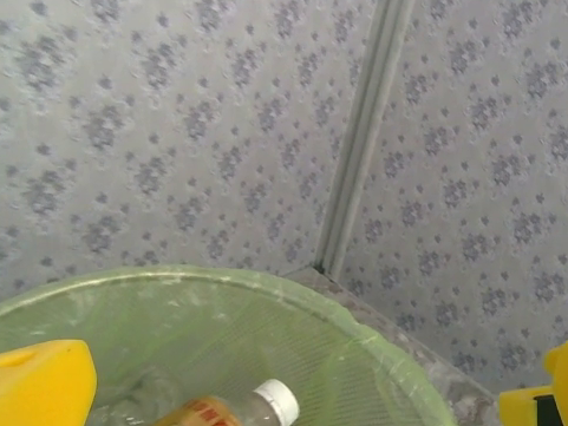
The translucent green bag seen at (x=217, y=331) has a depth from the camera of 302 millimetres.
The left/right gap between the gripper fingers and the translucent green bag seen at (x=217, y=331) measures 67 millimetres left.
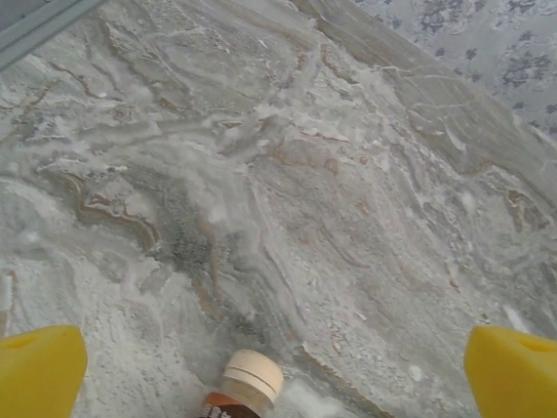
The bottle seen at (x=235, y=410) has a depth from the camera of 187 millimetres.
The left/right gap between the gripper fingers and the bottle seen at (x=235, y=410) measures 18 millimetres left.
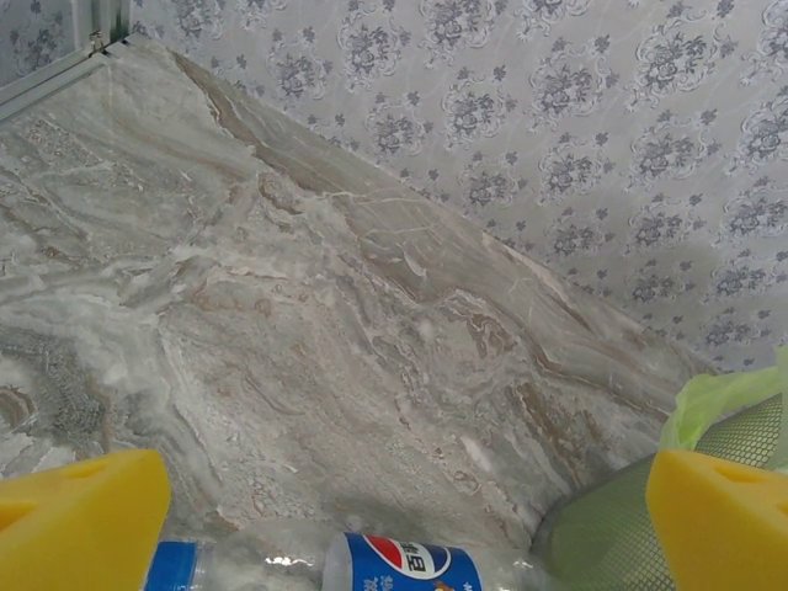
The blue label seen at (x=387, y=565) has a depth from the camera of 253 millimetres.
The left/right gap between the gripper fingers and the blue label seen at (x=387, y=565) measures 9 millimetres left.
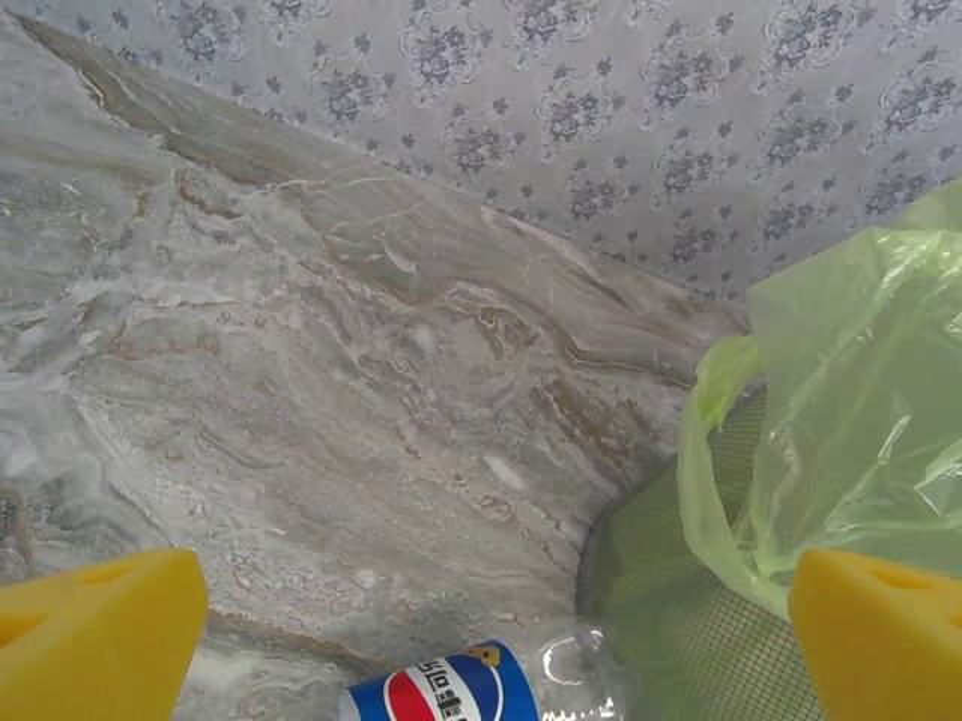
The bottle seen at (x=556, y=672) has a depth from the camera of 333 millimetres.
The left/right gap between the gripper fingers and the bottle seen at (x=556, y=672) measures 36 millimetres right.
